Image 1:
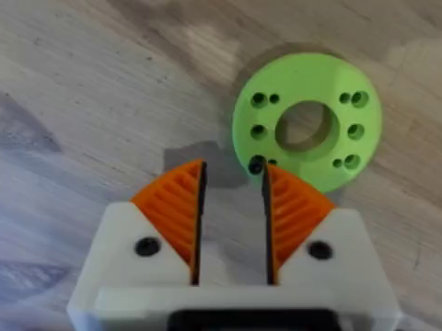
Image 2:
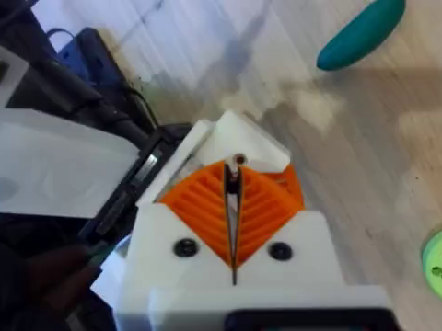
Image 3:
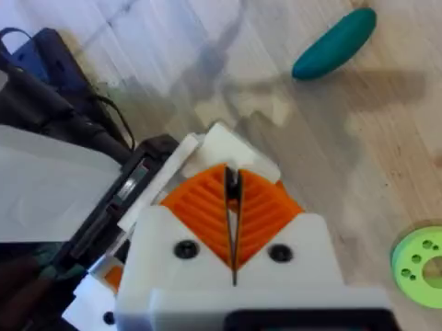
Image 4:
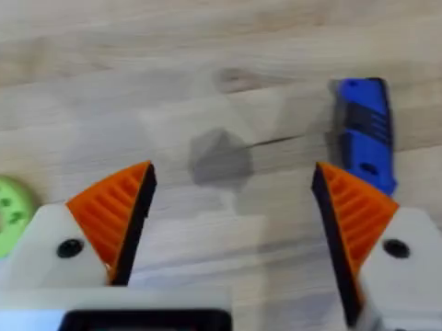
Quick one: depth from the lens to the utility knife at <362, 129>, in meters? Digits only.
0.332
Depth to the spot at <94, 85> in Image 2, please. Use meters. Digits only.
0.420
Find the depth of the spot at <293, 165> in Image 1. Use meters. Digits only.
0.209
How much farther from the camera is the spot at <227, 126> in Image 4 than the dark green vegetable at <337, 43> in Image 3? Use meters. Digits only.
0.061
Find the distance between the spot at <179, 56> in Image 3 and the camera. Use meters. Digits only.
0.368
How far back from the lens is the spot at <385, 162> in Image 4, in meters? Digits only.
0.329
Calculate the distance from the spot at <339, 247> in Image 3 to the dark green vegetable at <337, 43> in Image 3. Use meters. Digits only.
0.220
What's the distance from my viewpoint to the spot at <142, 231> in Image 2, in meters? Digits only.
0.145
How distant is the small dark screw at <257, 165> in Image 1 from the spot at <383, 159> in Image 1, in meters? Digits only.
0.089
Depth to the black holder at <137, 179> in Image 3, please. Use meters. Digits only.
0.194
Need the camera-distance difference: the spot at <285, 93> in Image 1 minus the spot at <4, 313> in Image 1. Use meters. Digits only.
-0.083
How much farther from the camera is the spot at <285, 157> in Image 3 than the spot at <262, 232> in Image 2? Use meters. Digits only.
0.224
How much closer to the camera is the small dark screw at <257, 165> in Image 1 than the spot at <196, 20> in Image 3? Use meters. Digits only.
0.144
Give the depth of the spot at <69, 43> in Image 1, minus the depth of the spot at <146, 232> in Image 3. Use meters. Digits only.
0.060
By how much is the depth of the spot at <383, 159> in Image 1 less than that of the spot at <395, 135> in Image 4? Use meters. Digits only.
0.137
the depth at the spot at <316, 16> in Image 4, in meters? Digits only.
0.360
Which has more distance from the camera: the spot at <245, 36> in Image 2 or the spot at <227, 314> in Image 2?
spot at <245, 36> in Image 2
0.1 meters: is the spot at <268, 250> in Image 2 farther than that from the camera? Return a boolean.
true
